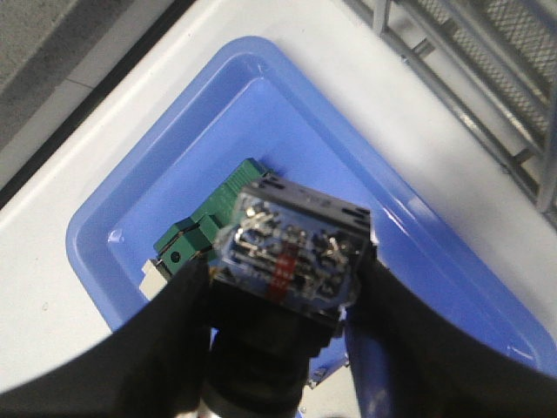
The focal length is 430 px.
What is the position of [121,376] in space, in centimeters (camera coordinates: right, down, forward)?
(-2.4, 2.8, 6.5)

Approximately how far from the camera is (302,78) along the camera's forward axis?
0.310 m

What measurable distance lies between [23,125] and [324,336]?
370 mm

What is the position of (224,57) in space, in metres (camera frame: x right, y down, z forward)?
(-0.043, -0.103, 0.333)

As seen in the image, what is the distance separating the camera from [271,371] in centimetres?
10.5

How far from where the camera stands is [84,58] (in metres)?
0.354

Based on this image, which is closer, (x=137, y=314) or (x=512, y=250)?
(x=137, y=314)

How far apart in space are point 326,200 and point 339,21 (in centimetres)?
25.6

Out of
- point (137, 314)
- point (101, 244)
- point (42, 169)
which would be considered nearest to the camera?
point (137, 314)

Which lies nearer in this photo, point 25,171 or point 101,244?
point 101,244

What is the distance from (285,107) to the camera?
1.127 feet

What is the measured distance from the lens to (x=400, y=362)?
0.079 m

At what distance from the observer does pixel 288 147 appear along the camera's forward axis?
13.43 inches

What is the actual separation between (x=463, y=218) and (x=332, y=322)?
22.4 cm

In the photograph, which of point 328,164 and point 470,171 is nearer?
point 470,171

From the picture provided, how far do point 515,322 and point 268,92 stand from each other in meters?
0.237

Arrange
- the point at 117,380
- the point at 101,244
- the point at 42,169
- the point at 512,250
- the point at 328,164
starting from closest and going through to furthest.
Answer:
the point at 117,380
the point at 512,250
the point at 328,164
the point at 101,244
the point at 42,169

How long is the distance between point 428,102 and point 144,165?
23.1 centimetres

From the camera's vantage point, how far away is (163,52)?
38.5cm

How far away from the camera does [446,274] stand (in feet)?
0.973

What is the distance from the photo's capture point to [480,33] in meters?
0.206

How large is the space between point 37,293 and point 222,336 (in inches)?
15.82

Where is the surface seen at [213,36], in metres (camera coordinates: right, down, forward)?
(-0.056, -0.132, 0.368)
